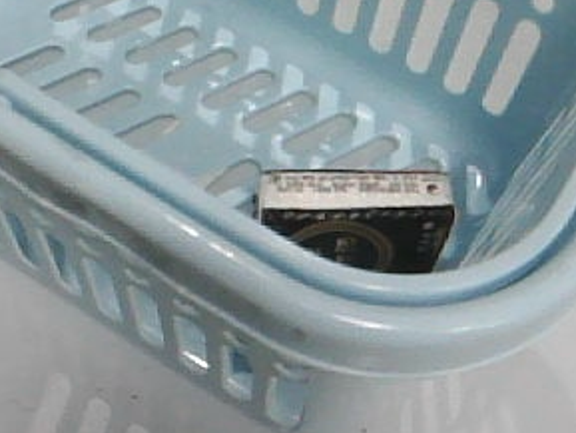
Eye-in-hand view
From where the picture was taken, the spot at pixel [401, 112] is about 45 cm away.
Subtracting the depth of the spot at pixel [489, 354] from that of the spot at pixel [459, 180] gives 23 cm.
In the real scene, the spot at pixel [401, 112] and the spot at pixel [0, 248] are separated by 19 cm, point to point.
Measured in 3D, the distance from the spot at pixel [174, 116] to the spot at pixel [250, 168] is 4 cm.
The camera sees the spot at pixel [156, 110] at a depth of 44 cm.
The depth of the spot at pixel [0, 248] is 39 cm.
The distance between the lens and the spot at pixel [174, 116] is 44 cm.
